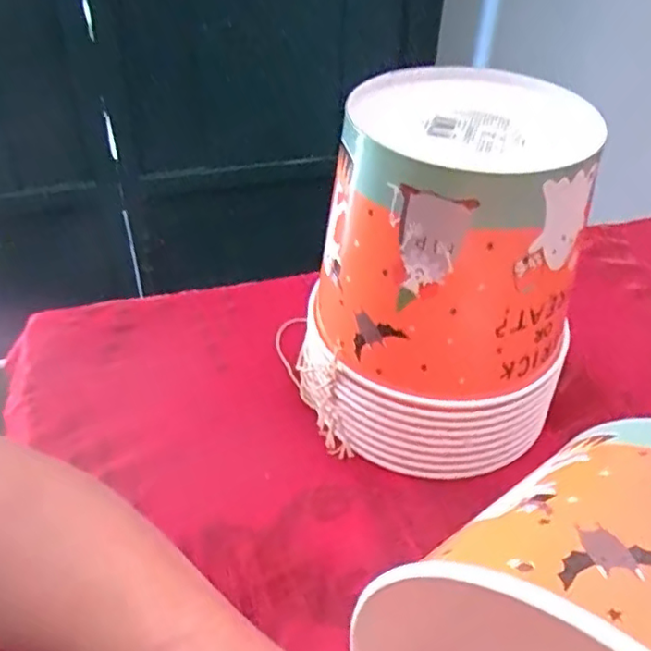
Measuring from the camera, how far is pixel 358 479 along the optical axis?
388mm

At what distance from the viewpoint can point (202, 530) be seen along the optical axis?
1.156ft

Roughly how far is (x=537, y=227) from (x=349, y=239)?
0.097 metres

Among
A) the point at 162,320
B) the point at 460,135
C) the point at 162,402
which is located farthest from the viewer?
the point at 162,320

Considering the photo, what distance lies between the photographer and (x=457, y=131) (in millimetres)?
330

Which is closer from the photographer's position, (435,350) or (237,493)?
(435,350)

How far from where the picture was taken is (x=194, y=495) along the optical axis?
1.217ft

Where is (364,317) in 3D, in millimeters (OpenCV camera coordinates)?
(21, -4, 340)

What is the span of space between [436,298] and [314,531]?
15.1 cm

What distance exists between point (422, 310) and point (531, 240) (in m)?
0.062

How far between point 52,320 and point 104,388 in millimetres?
101

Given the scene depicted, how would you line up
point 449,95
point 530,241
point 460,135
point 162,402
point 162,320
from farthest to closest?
1. point 162,320
2. point 162,402
3. point 449,95
4. point 460,135
5. point 530,241

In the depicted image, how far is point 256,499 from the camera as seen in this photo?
373 mm

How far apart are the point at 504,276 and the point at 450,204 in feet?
0.156

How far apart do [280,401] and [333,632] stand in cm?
15.6

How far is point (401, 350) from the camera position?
1.112 feet

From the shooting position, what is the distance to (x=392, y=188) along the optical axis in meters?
0.298

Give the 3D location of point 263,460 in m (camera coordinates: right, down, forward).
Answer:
(-0.039, 0.084, 0.395)

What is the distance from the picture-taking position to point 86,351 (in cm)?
47.5

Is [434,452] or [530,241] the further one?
[434,452]

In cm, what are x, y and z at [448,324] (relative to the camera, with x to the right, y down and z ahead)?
(6.3, -0.1, 32.2)

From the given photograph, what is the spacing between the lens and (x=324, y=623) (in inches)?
12.60

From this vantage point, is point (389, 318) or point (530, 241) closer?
point (530, 241)
